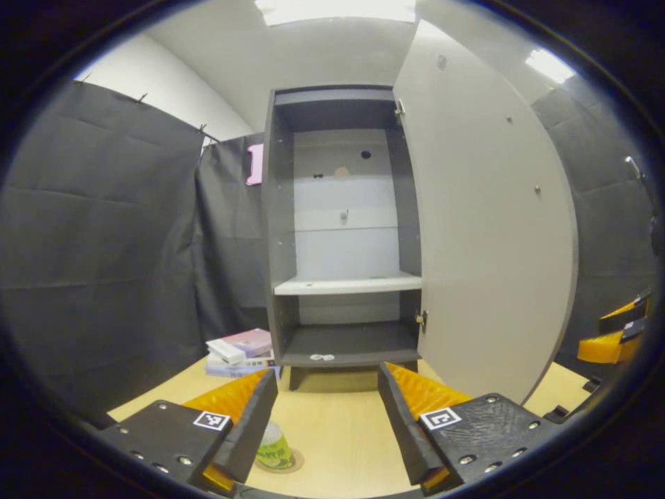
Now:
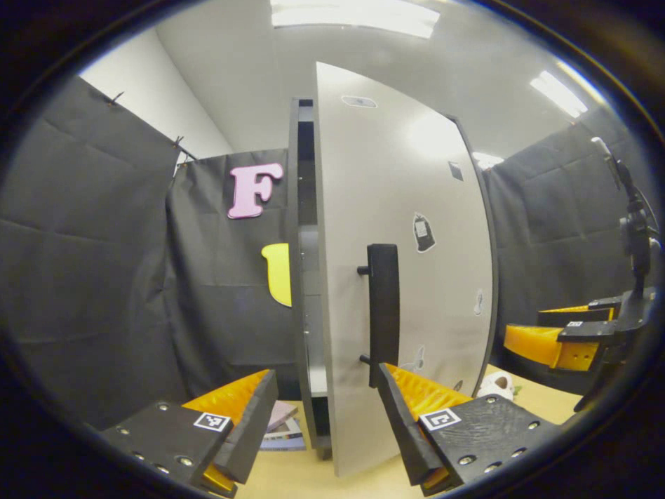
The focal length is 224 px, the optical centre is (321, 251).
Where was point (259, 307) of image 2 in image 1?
hidden
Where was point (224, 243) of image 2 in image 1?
[243, 205]
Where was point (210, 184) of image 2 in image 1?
[231, 160]
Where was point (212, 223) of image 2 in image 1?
[234, 190]
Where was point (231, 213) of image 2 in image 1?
[249, 181]
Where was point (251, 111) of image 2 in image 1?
[268, 97]
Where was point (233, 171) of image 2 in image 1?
[250, 148]
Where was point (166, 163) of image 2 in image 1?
[193, 146]
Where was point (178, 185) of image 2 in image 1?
[205, 162]
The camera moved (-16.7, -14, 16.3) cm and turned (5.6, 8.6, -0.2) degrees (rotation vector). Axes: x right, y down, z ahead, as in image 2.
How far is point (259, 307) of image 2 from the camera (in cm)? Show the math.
Match in image 1: hidden, so can't triangulate
Depth by eye ≈ 88.4 cm
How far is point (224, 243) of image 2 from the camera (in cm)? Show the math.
Match in image 1: (243, 205)
Lens distortion: too large to triangulate
Depth by eye ≈ 95.9 cm
